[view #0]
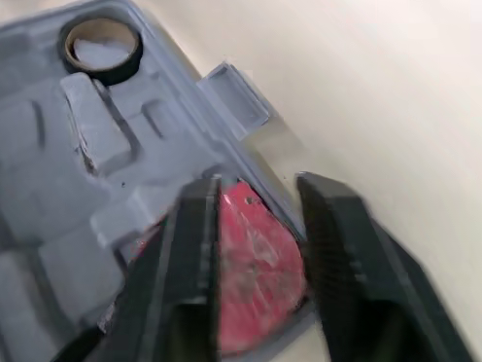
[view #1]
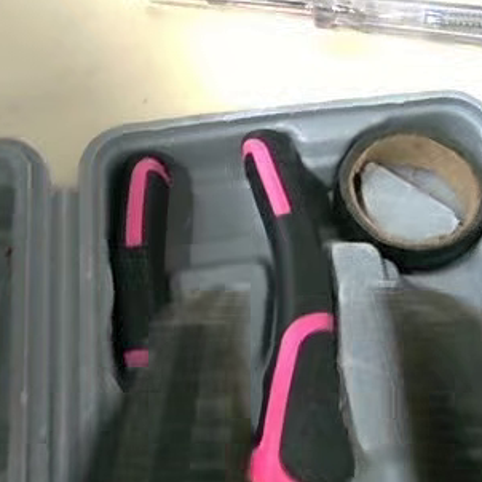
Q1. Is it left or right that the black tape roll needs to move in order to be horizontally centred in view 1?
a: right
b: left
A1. b

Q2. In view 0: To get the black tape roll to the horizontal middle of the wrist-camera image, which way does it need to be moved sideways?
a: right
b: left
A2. a

